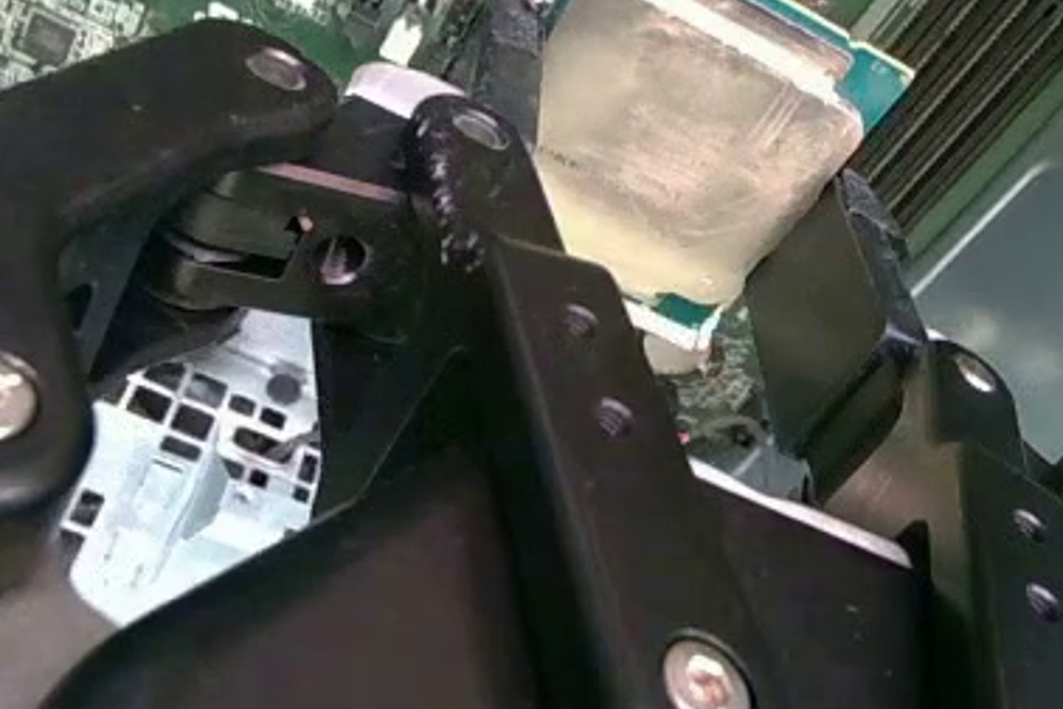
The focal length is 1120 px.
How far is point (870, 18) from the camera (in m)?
0.258
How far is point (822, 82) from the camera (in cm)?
14.0
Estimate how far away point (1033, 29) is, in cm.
25.8
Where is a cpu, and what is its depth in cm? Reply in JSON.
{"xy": [704, 139], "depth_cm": 14.4}
